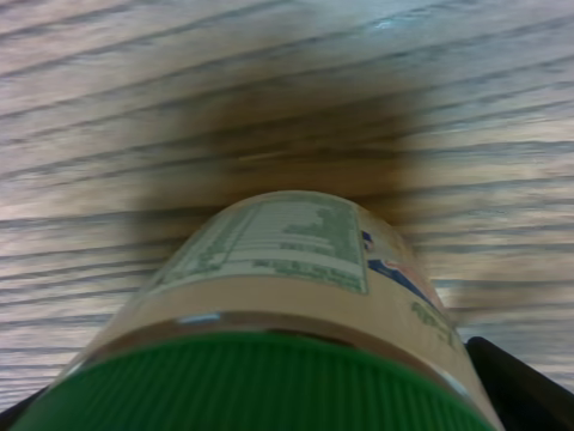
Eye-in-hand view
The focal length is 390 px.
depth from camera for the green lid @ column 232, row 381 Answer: Somewhere near 47mm.
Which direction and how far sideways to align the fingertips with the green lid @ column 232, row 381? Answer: Looks like 9mm to the left.
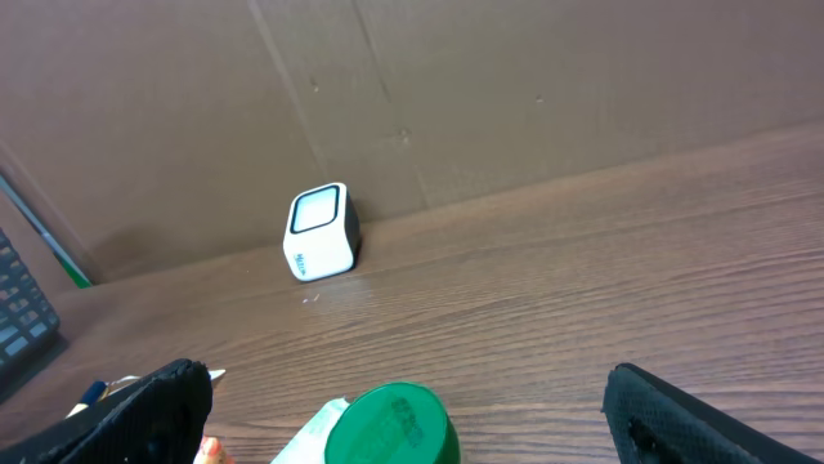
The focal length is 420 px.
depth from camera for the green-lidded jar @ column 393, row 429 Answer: Somewhere near 208mm.
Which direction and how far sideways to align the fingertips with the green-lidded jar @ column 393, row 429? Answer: Looks like 8mm to the left.
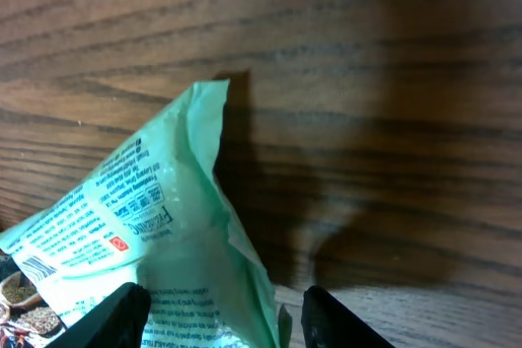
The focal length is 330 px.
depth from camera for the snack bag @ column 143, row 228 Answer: Somewhere near 90mm.
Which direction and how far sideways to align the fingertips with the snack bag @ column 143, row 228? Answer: Looks like 22mm to the left.
